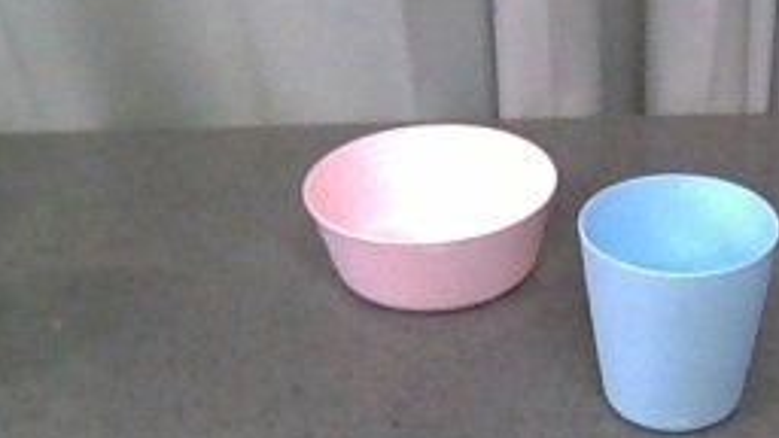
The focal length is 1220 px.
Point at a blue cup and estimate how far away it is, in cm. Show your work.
Pixel: (677, 247)
Edges: (678, 174), (678, 430)
Size in pixels = 430 − 174 = 256 px
True size ≈ 10.5 cm
Depth = focal length × true size / size in pixels = 1220 × 10.5 / 256 = 50.0 cm
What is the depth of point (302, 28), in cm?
72.2
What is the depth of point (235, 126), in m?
0.76
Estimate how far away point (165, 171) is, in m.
0.69
